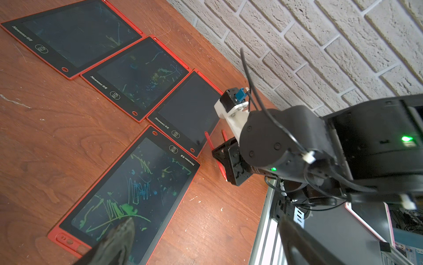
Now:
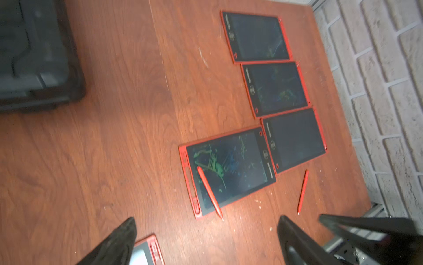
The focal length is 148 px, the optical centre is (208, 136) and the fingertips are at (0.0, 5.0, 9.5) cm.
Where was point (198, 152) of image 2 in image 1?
[84, 217]
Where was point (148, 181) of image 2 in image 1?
out of view
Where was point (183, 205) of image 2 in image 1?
out of view
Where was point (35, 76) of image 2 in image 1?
out of view
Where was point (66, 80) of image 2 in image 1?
out of view
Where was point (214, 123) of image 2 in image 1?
[87, 166]
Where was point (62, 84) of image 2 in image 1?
out of view
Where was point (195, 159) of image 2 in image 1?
[85, 229]
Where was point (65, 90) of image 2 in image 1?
out of view
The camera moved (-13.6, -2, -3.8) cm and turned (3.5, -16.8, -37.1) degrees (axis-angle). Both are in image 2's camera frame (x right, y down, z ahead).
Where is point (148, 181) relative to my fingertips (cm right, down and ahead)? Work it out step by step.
In image 1: out of view, so can't triangulate
Depth by eye ≈ 28.2 cm
Right of the camera ≈ -11.5 cm
Down from the camera ≈ 8.0 cm
Offset = (right, down, depth) − fingertips = (-11.5, 8.0, 28.2) − (0.0, 5.0, 9.5) = (-11.5, 3.0, 18.7) cm
Between the fingers? no
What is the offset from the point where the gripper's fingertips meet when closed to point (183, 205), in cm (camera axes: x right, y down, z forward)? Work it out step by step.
In image 1: out of view, so can't triangulate
Depth by eye ≈ 29.7 cm
Right of the camera ≈ -5.0 cm
Down from the camera ≈ 12.9 cm
Offset = (right, down, depth) − fingertips = (-5.0, 12.9, 29.7) − (0.0, 5.0, 9.5) = (-5.0, 7.9, 20.2) cm
Between the fingers? no
